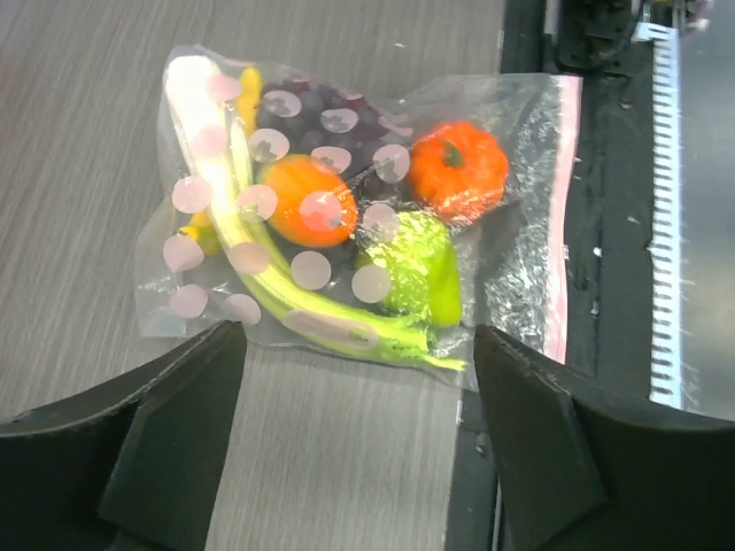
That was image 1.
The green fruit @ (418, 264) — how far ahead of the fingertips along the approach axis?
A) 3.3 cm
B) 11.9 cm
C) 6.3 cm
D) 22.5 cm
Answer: B
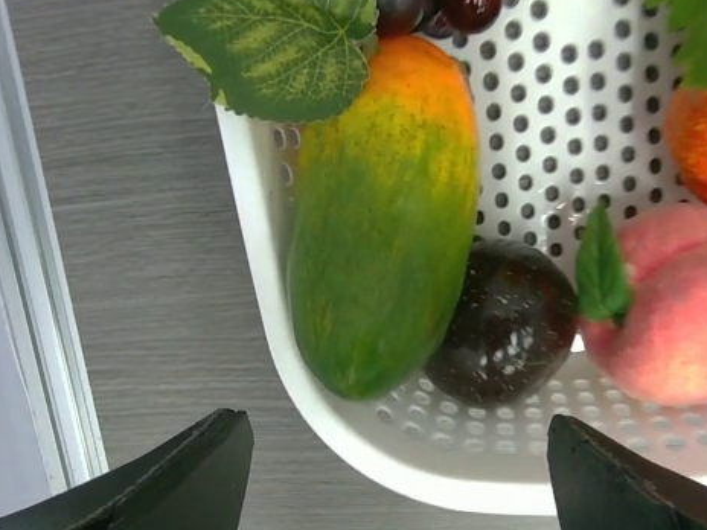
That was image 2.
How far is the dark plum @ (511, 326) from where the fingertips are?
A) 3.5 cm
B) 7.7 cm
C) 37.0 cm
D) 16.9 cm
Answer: B
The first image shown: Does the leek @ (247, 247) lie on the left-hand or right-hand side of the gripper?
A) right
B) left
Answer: B
